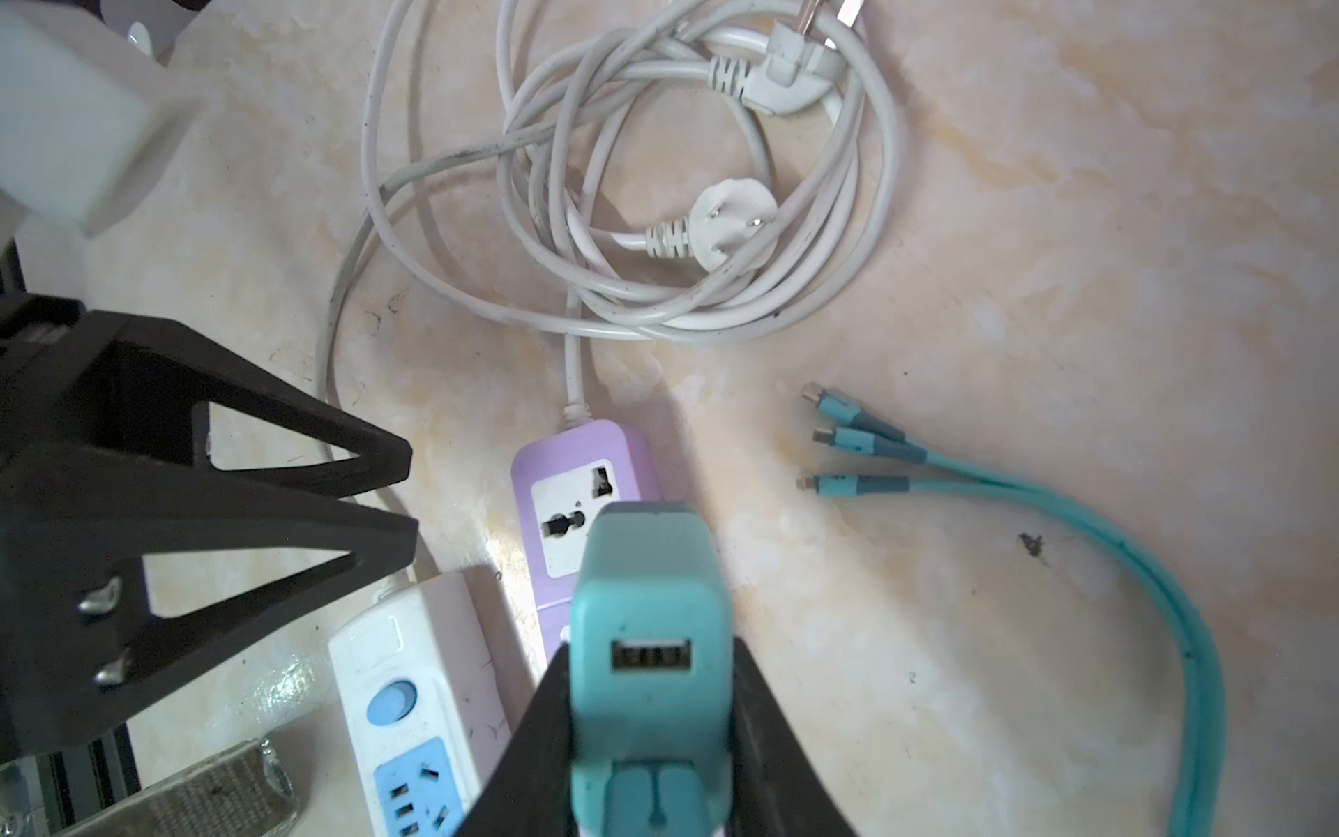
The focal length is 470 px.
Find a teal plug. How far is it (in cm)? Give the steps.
Position in the image: (653, 623)
Edge pixels: (570, 669), (732, 669)
Apparent size = 732 - 570 = 162 px
Physical size ≈ 2.5 cm
Distance from the camera = focal length · physical size / apparent size = 470 · 2.5 / 162 = 7.3 cm
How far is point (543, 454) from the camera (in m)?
0.180
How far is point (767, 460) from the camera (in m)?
0.188
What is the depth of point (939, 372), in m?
0.177
